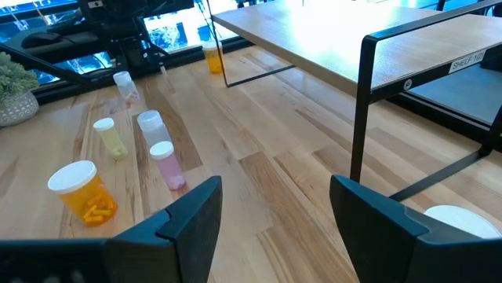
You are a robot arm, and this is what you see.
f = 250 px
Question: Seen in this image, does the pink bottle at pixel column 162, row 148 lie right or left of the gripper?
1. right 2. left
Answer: 2

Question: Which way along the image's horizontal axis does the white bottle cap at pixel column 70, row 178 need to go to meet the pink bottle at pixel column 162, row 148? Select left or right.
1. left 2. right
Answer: 2

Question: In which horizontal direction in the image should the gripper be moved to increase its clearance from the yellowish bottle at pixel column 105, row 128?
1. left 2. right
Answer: 2

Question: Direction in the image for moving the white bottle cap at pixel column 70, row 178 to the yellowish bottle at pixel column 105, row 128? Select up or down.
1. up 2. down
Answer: 1

